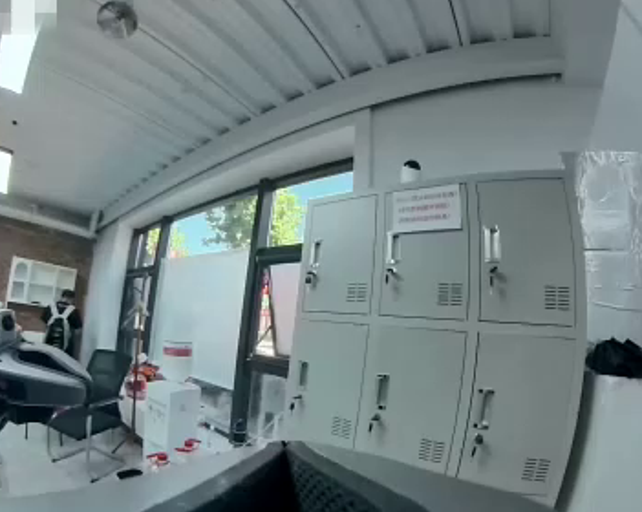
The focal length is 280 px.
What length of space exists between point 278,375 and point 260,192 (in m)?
1.572

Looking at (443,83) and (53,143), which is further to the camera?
(53,143)

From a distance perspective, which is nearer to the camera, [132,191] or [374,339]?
[374,339]

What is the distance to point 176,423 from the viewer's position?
1.510 metres

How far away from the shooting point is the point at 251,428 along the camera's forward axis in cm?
197.7

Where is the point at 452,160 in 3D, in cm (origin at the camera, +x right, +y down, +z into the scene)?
(69.9, -51.7, 142.3)

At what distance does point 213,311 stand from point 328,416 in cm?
192.2

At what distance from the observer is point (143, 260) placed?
3.428m

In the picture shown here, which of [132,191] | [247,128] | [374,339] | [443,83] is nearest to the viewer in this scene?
[374,339]

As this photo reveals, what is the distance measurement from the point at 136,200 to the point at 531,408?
13.298ft

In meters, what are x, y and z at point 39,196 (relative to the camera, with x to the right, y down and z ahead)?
(-4.278, -1.128, 3.034)

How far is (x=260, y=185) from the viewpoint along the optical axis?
244.7 cm

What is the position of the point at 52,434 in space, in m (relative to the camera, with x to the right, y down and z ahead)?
(-2.542, 1.626, 1.540)

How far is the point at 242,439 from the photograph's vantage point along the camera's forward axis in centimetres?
177.2

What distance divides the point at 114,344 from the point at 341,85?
4171mm

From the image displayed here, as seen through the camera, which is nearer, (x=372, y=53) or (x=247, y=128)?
(x=372, y=53)

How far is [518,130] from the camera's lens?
4.215 feet

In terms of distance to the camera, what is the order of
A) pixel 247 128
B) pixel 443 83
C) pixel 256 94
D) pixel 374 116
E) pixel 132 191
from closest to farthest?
pixel 443 83, pixel 374 116, pixel 256 94, pixel 247 128, pixel 132 191

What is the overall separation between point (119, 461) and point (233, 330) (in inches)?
63.35

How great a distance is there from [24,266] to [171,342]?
3570 mm

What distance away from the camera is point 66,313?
2105 mm

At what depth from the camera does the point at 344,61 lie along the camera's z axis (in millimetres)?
1682

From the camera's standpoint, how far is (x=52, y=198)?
3144 mm
